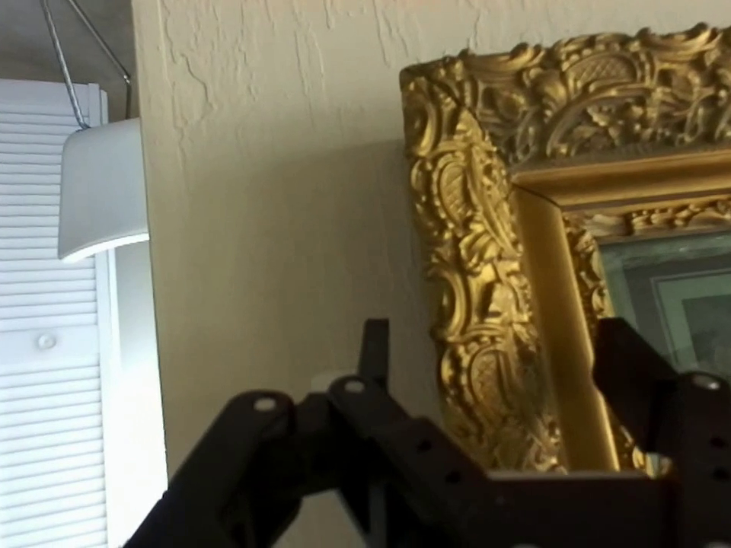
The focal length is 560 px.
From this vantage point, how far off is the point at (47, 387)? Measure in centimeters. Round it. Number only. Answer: 158
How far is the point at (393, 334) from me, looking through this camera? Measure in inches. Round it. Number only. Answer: 8
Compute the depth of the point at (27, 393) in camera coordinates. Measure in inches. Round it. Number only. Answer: 61
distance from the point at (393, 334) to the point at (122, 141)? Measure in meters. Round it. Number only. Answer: 1.26
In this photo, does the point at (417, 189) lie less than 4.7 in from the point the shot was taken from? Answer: no
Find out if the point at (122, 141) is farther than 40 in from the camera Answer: yes
